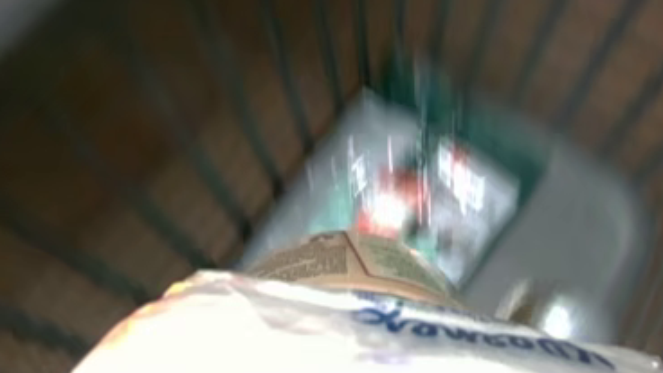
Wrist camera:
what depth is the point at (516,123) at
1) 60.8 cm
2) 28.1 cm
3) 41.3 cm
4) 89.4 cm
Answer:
3
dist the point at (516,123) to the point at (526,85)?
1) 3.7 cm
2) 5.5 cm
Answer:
1
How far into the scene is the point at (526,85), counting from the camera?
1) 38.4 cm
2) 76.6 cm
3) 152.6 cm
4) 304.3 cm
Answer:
1
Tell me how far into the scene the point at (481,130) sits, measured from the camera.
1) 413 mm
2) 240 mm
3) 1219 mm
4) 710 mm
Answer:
1
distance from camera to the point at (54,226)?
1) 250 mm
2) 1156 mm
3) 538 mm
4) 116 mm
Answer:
1
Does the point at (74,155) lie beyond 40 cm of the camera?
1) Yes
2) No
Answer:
2
